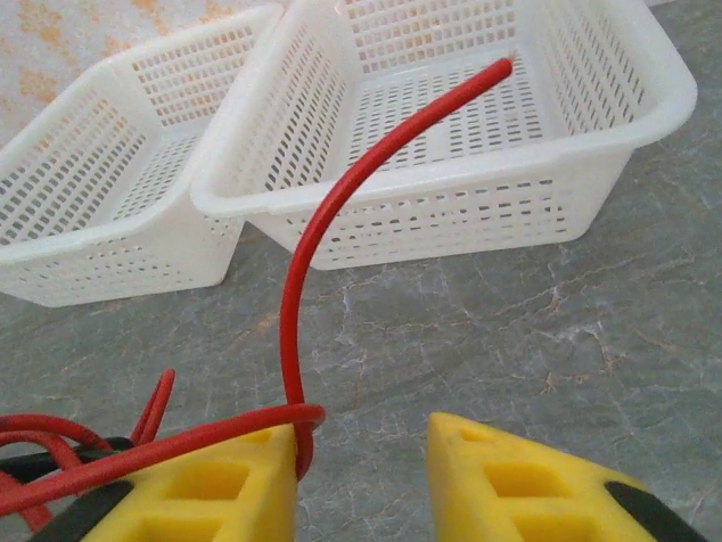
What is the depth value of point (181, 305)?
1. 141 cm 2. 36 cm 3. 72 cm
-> 2.
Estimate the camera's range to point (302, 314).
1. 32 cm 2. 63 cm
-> 1.
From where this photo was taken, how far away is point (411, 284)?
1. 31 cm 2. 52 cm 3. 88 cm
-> 1.
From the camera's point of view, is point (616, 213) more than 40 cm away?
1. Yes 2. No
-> 2.
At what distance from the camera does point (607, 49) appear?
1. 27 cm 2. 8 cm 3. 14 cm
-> 1.
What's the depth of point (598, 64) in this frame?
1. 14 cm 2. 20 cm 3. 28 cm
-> 3.
